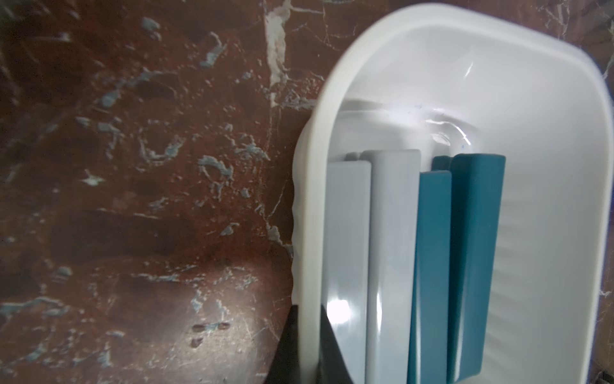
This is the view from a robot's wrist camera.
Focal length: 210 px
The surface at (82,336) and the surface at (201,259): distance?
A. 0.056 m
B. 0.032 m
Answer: A
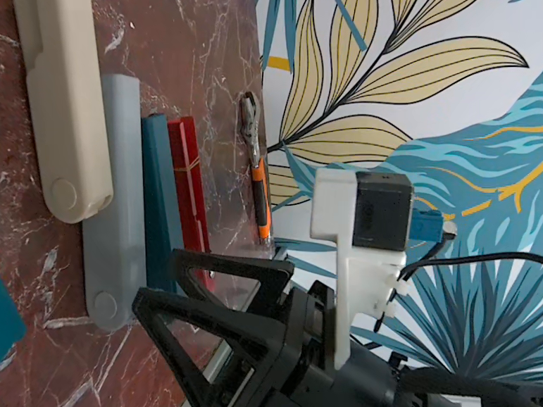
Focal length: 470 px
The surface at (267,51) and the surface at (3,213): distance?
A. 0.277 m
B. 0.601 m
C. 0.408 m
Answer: B
